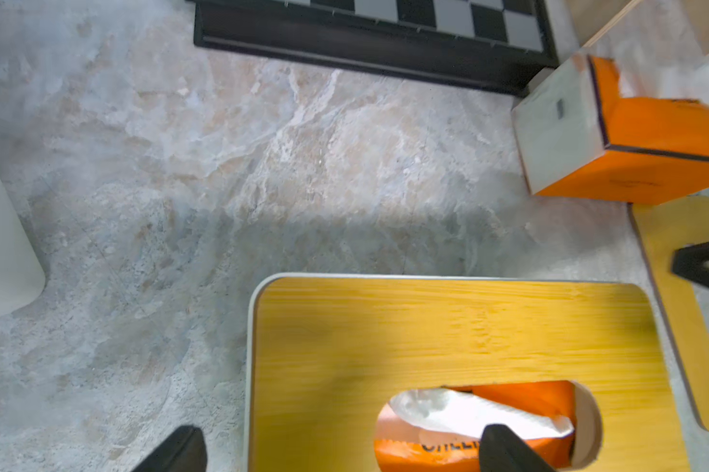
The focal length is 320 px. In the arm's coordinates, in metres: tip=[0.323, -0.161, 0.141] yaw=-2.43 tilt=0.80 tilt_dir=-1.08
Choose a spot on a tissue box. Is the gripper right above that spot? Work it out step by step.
Tissue box: pixel (605, 147)
Where the gripper would land: (317, 417)
Gap right in the picture ~ 0.206 m
Gap up in the picture ~ 0.161 m
Picture right, in the arm's axes = (cos(yaw), sin(yaw)) = (cos(-2.43), sin(-2.43)) = (-0.757, -0.653)
Picture up, in the arm's axes = (-sin(yaw), cos(yaw)) = (0.653, -0.757)
Move = gap right * picture right + gap up * picture up = 0.206 * (-0.757, -0.653) + 0.161 * (0.653, -0.757) = (-0.051, -0.256) m
Goal = tip + move = (0.323, -0.161) + (-0.051, -0.256) = (0.272, -0.417) m
Length of the move = sqrt((-0.051)**2 + (-0.256)**2) = 0.261 m
Lined up (within 0.02 m)? 0.261 >= 0.02, so no
